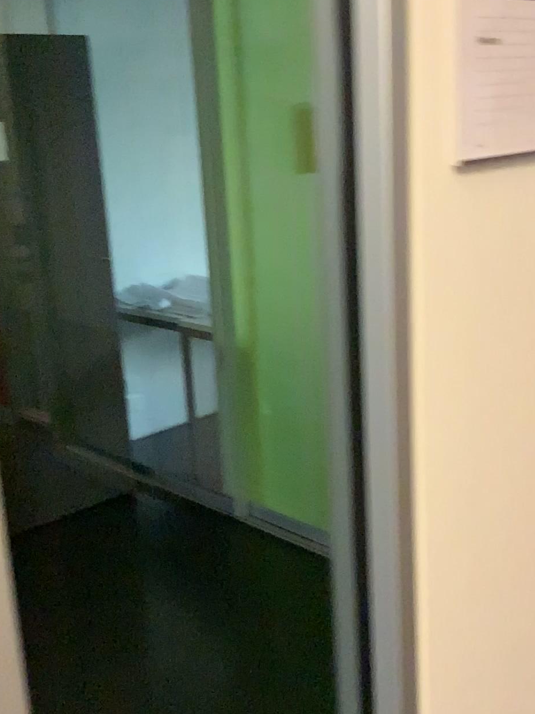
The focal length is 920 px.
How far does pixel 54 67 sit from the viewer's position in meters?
3.49

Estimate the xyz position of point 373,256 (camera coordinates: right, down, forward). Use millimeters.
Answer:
(97, -92, 846)

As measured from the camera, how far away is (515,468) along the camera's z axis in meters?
1.04

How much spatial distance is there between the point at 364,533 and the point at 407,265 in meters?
0.28

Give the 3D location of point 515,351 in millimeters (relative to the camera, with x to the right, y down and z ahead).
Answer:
(271, -6, 1001)

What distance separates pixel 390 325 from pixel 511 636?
471 millimetres

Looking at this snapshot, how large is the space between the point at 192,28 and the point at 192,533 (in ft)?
6.27

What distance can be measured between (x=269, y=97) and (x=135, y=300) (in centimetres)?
157

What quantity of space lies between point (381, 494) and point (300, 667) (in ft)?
6.42

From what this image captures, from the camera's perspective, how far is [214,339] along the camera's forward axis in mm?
3555

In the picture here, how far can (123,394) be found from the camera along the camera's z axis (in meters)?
4.51

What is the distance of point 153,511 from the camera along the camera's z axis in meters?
3.84

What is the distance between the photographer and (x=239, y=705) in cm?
252

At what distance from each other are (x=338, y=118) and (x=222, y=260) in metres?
2.60

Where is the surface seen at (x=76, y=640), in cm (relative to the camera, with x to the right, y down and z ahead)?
(-60, 88, 287)

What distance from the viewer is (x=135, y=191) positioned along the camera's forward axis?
4.49m

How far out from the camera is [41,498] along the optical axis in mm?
3730

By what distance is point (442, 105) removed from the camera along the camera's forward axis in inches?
33.3
